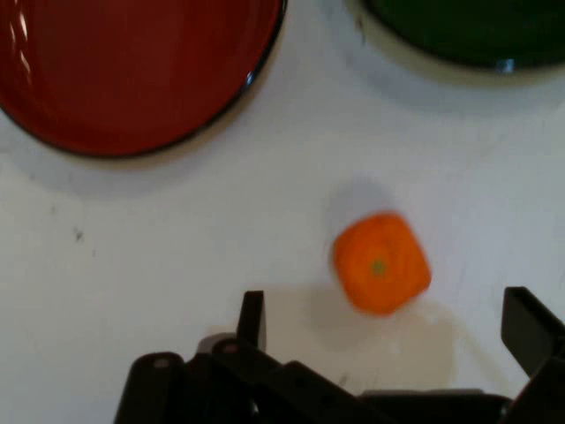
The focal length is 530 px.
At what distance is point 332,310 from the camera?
1.186ft

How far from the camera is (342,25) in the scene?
1.266 ft

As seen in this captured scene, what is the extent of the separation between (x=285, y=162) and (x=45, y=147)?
0.19 meters

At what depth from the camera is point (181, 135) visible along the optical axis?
370 mm

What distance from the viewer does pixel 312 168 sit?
1.237ft

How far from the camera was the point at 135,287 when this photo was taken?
389 mm

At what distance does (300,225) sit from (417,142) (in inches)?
3.86

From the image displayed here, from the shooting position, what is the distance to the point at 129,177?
1.313ft

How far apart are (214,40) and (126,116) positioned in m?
0.09

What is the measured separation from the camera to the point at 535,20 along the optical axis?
1.179 feet

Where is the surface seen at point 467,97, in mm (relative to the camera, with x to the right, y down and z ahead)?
(125, -77, 364)

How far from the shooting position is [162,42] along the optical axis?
402 millimetres

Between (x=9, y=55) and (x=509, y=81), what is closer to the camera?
(x=509, y=81)

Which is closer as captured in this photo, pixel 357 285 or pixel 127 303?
pixel 357 285

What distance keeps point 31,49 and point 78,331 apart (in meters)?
0.22

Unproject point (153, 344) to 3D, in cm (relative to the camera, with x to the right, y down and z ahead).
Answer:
(-9.2, 9.4, 38.1)

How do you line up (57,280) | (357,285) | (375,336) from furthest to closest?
(57,280) > (375,336) > (357,285)

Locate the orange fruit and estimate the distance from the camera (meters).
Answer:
(382, 262), 0.321 meters
